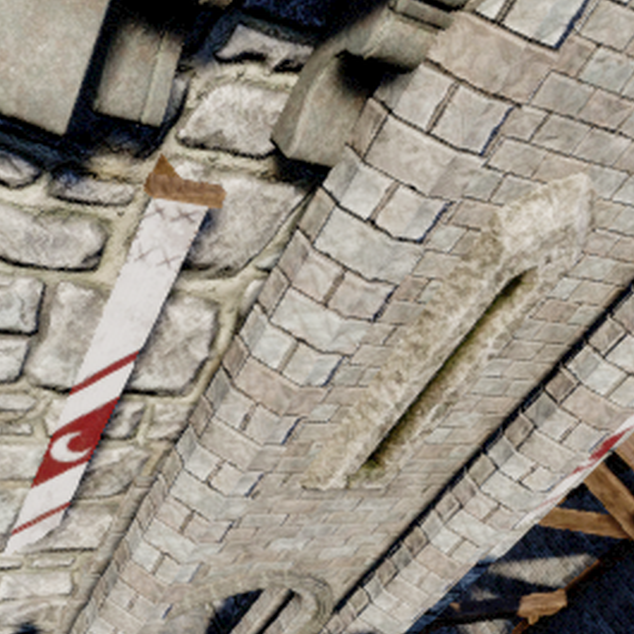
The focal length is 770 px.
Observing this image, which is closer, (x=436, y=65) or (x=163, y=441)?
(x=436, y=65)

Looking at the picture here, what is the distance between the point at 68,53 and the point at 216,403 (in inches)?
93.1

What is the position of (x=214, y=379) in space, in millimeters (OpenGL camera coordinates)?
(-641, -380, -4584)

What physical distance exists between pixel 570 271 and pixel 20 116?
407 centimetres

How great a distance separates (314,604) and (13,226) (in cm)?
559

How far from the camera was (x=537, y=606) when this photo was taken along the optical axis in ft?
48.0

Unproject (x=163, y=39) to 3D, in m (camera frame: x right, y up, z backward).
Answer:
(-0.65, 1.13, -3.16)

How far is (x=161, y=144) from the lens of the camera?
3615 millimetres

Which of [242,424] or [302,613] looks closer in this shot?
[242,424]

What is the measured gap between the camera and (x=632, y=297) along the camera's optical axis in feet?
19.8

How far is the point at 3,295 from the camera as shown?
12.2 feet

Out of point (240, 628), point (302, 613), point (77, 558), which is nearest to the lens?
point (77, 558)

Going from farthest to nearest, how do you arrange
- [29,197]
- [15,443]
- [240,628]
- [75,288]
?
1. [240,628]
2. [15,443]
3. [75,288]
4. [29,197]

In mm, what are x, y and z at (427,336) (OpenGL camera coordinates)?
(664, -144, -5372)

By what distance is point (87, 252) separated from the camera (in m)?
3.79

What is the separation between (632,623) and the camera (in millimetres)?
14544

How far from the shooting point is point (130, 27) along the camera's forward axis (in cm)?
306

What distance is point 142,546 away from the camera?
16.7ft

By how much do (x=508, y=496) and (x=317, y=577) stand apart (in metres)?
1.93

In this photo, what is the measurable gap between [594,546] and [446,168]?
13.2 meters

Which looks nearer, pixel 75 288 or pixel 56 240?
pixel 56 240

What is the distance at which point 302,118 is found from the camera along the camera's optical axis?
12.2 feet

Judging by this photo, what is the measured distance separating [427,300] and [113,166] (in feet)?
7.95
